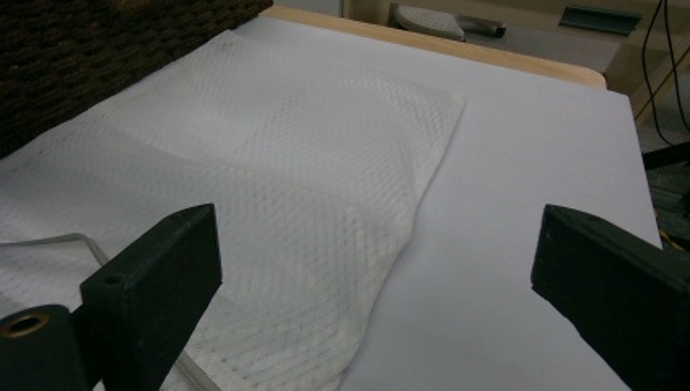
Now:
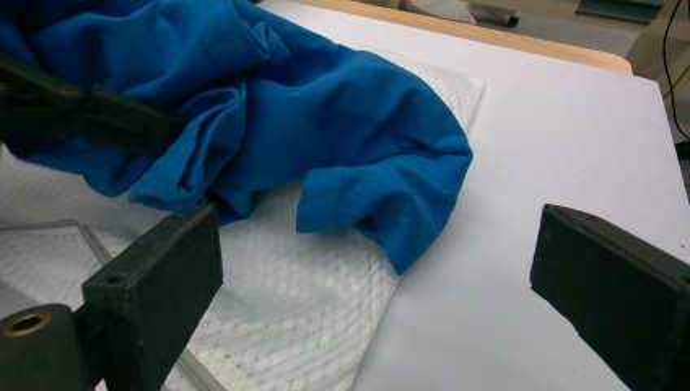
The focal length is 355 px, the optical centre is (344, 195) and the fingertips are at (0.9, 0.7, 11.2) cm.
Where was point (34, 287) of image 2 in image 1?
[36, 300]
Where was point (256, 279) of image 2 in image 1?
[252, 286]
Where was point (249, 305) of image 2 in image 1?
[245, 311]
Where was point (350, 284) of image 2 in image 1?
[339, 290]
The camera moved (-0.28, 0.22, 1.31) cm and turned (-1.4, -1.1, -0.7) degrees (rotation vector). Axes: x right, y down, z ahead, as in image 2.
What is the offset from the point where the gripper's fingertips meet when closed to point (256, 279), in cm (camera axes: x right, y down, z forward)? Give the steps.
Same point in image 1: (252, 286)
Lens distortion: small
Corrected for the turn = (252, 286) rotated by (1.4, 1.1, 0.7) degrees = (259, 275)
Shift in y = 275 - 279 = -4 px, too small to triangulate
Depth by eye: about 17.9 cm
Right of the camera = (x - centre x) * depth / focal length = (256 - 344) * 17.9 / 355 = -4.4 cm
Down from the camera = (y - centre y) * depth / focal length = (279 - 195) * 17.9 / 355 = 4.2 cm
From the fingertips = (right, down, depth) - fingertips = (-4.4, 4.2, 17.9) - (0.9, 0.7, 11.2) = (-5.3, 3.5, 6.7) cm
Would closing now pinch that exact spot? no
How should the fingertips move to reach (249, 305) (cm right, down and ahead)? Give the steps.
Same point in image 1: (245, 311)
Lens distortion: small
Corrected for the turn = (245, 311) rotated by (1.4, 1.1, 0.7) degrees = (252, 300)
Shift in y = 300 - 305 = -5 px, too small to triangulate
Depth by eye: about 17.0 cm
Right of the camera = (x - centre x) * depth / focal length = (249 - 344) * 17.0 / 355 = -4.5 cm
Down from the camera = (y - centre y) * depth / focal length = (305 - 195) * 17.0 / 355 = 5.3 cm
From the fingertips = (right, down, depth) - fingertips = (-4.5, 5.3, 17.0) - (0.9, 0.7, 11.2) = (-5.4, 4.6, 5.8) cm
Would closing now pinch that exact spot? no
